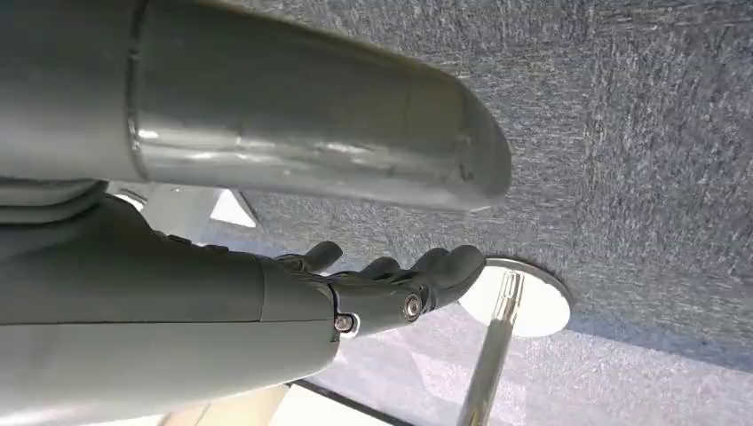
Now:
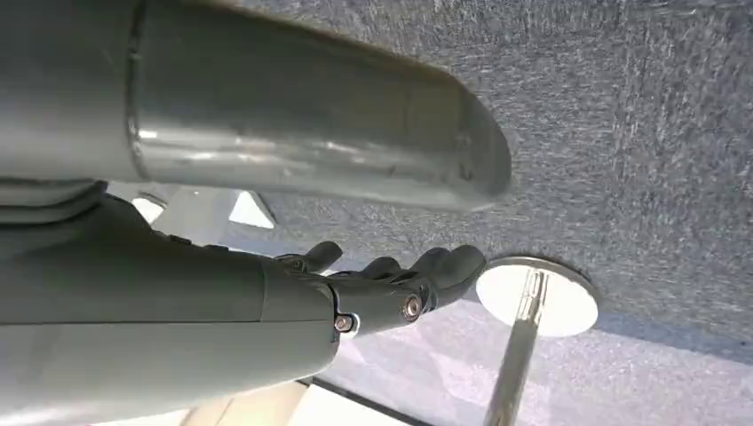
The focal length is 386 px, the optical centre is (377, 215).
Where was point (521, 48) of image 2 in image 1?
[497, 56]
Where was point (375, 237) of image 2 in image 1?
[356, 237]
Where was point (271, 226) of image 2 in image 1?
[253, 225]
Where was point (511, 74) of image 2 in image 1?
[487, 81]
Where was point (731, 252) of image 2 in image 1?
[692, 256]
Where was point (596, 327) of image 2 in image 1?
[569, 328]
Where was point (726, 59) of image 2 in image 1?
[685, 74]
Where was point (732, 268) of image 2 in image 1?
[693, 271]
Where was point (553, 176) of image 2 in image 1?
[528, 180]
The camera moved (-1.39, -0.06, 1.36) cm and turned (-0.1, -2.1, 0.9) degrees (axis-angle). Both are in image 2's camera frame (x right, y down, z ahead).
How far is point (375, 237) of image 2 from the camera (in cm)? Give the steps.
Same point in image 1: (356, 237)
Lens distortion: small
Corrected for the turn = (356, 237) rotated by (0.1, 2.1, -0.9) degrees = (371, 237)
Shift in x = 371 − 375 = -4 px, too small to triangulate
Depth by eye ≈ 114.5 cm
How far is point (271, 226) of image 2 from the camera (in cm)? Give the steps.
Same point in image 1: (253, 225)
Lens distortion: small
Corrected for the turn = (253, 225) rotated by (0.1, 2.1, -0.9) degrees = (269, 226)
Shift in x = 269 − 271 = -2 px, too small to triangulate
Depth by eye ≈ 134.0 cm
